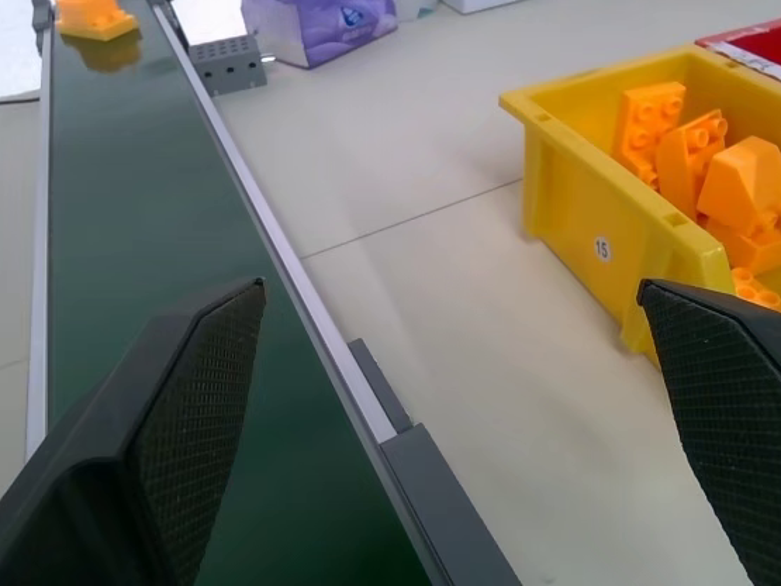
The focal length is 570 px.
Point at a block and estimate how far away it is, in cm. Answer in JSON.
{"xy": [92, 11], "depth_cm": 47.7}
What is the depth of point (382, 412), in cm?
15.9
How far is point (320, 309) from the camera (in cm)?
19.4
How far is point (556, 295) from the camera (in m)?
0.28
